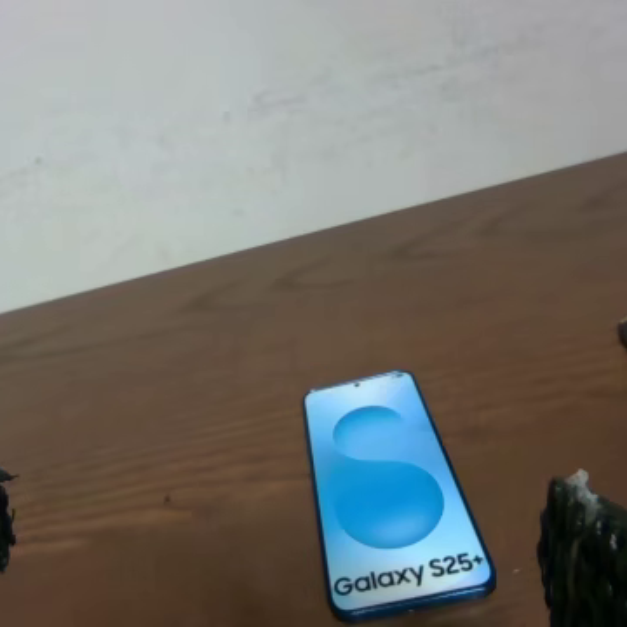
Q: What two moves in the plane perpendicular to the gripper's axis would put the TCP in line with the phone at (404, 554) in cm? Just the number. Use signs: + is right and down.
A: +6, +14
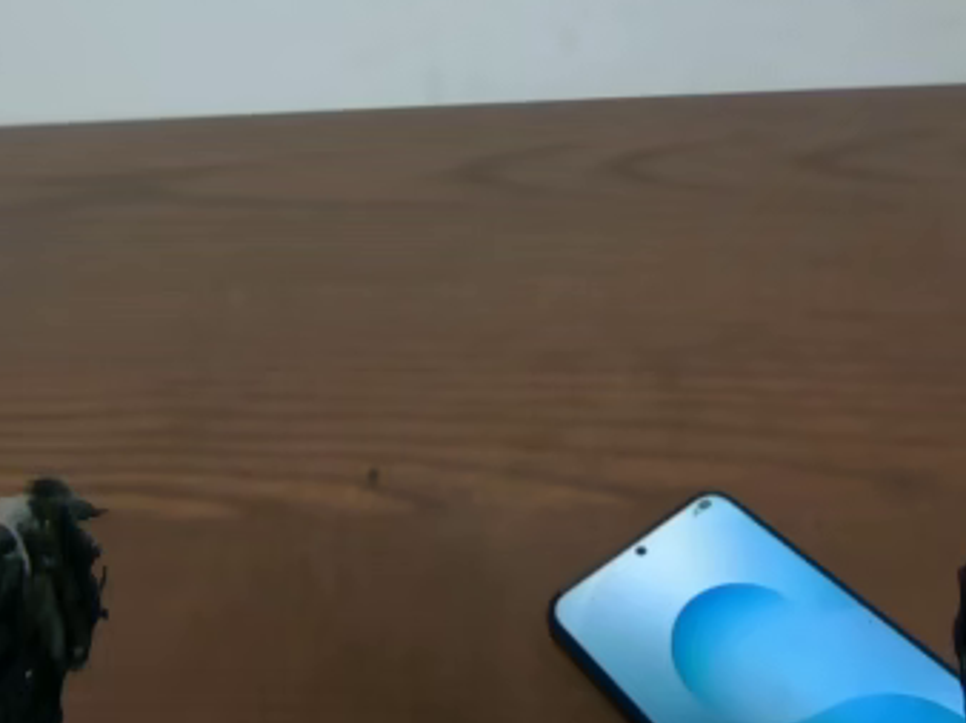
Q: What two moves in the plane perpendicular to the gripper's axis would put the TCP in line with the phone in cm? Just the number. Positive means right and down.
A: +6, +14
